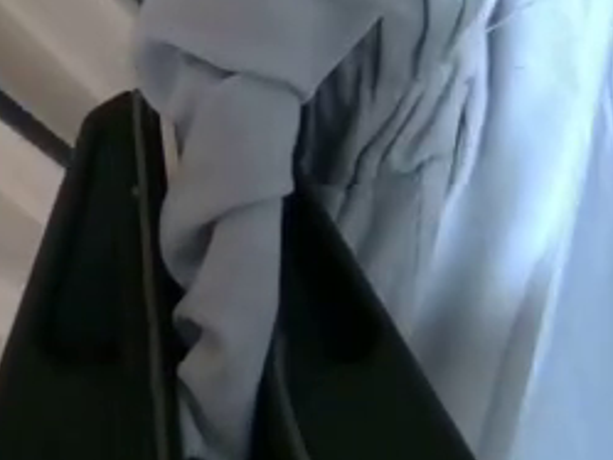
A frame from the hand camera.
farther item, pixel column 23, row 114 vs pixel column 18, row 148: pixel column 18, row 148
3D distance between pixel column 1, row 136 and pixel column 23, row 114: 25.9 cm
lens-to-pixel column 33, row 84 distance: 95.9 cm
pixel column 1, row 136 depth: 95.3 cm
3D dist pixel column 33, row 84 to pixel column 18, row 148: 8.7 cm
